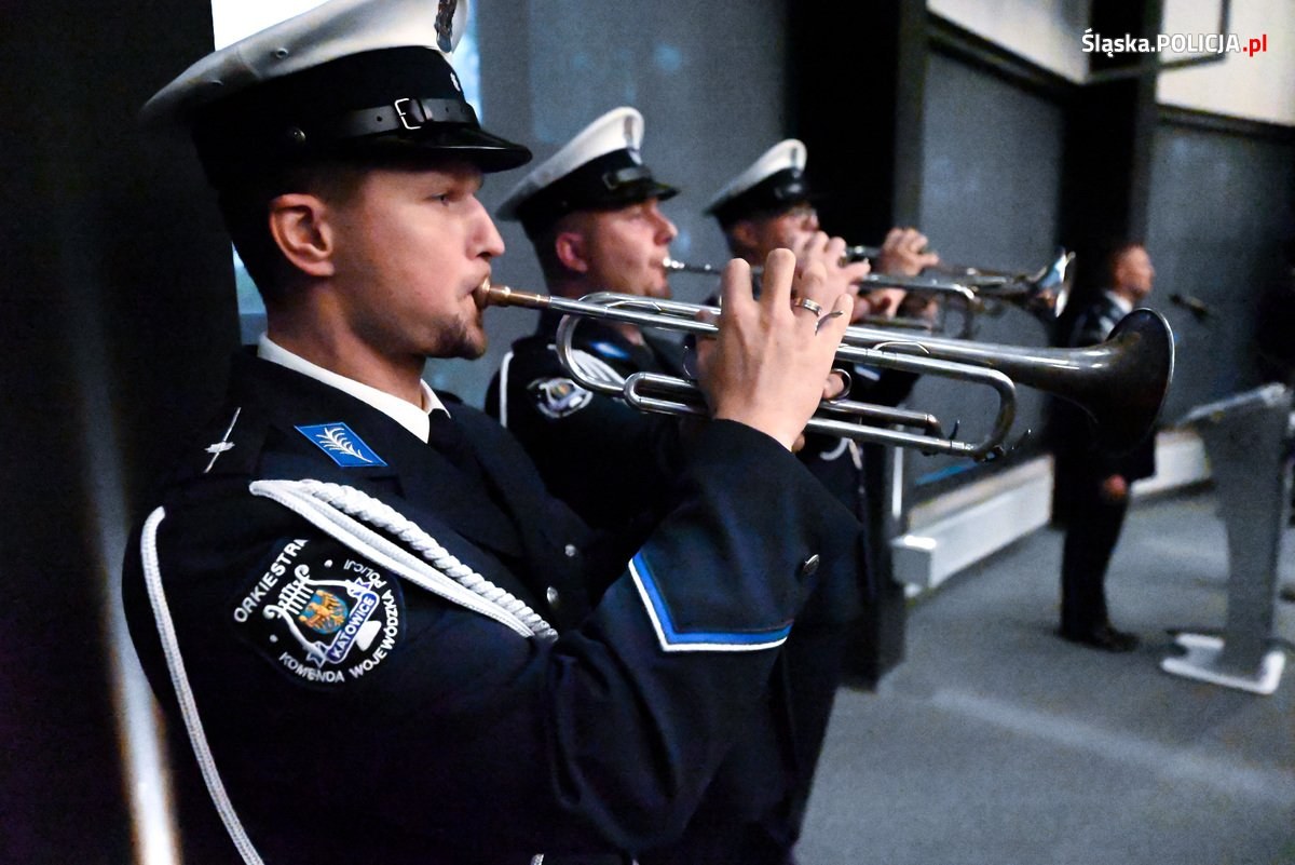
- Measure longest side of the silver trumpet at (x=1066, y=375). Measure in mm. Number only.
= 564
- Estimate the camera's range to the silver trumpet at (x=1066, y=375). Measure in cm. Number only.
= 81.5
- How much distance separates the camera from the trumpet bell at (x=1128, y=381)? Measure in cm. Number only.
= 82.0
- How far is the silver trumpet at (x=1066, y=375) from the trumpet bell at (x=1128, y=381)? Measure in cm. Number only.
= 5.3
